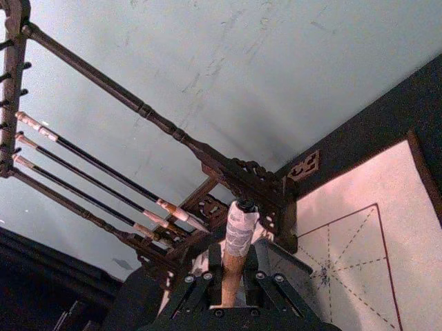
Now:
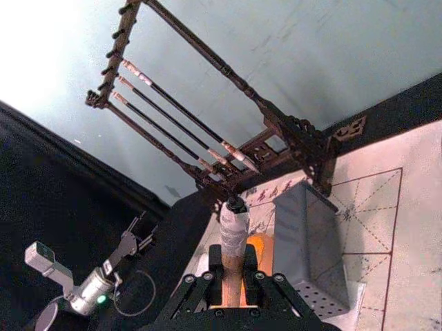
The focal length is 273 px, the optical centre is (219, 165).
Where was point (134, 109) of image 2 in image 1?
[43, 174]
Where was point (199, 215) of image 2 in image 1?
[151, 291]
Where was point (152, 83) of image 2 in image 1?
[58, 137]
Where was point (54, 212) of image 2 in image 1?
out of view
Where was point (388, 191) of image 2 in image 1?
[369, 236]
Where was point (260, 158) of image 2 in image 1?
[207, 215]
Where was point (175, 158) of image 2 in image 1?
[109, 227]
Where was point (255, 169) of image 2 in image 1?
[203, 229]
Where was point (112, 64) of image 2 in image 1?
[5, 120]
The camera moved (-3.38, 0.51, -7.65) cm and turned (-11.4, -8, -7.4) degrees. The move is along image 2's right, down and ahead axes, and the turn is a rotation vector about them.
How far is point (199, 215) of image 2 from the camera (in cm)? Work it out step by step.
Same point in image 1: (151, 291)
Lens distortion: small
Without the rotation = (151, 291) rotated by (11.4, 8, 7.4) degrees = (183, 221)
Disparity in x = 183 - 199 = -16 px
Pixels from centre = 183 - 219 = -36 px
Depth = (focal length × move right - pixels from centre × move ahead) / disparity = (273 × (-3.38) - (-36) × (-7.65)) / (-16) = (-922.74 - 275.4) / (-16) = -1198.14 / (-16) = 74.9 cm
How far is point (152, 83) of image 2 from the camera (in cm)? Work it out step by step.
Same point in image 1: (58, 137)
Lens distortion: small
Without the rotation = (58, 137) rotated by (11.4, 8, 7.4) degrees = (108, 66)
Disparity in x = 108 - 152 = -44 px
Pixels from centre = 108 - 219 = -111 px
Depth = (focal length × move right - pixels from centre × move ahead) / disparity = (273 × (-3.38) - (-111) × (-7.65)) / (-44) = (-922.74 - 849.15) / (-44) = -1771.89 / (-44) = 40.3 cm
